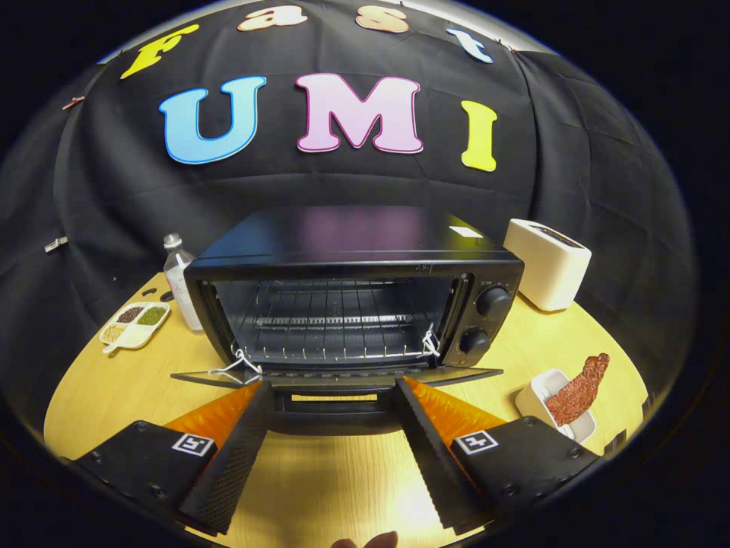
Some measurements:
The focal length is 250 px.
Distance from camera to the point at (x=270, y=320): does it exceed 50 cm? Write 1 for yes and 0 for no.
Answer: 0
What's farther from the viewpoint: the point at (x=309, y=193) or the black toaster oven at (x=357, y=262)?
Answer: point at (x=309, y=193)
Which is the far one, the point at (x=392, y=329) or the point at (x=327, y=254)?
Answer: point at (x=392, y=329)
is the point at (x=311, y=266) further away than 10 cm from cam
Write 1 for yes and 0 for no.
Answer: 1
